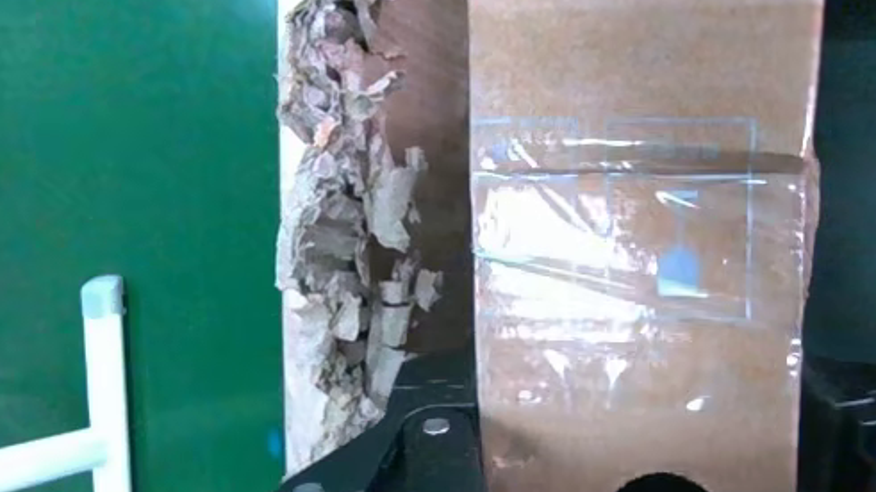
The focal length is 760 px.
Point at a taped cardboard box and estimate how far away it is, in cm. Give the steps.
Pixel: (644, 50)
Endpoints: (474, 313), (801, 310)
Size in pixels = √((801 − 474)² + (313 − 310)²) = 327 px
True size ≈ 5.1 cm
Distance from the camera = focal length × true size ÷ size in pixels = 760 × 5.1 ÷ 327 = 11.9 cm
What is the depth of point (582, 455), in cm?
12.5
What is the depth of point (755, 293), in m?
0.12
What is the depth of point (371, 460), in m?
0.11
